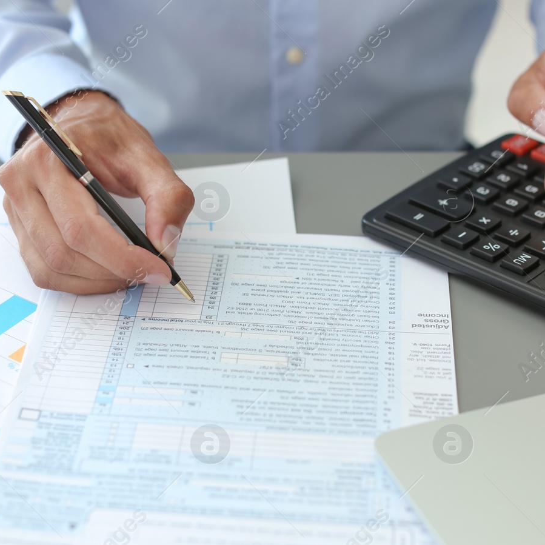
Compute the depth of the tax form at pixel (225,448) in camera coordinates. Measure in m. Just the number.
0.352

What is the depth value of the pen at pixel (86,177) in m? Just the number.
0.405

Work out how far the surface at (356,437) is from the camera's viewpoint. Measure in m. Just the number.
0.360

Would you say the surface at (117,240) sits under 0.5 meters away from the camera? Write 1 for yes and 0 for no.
1

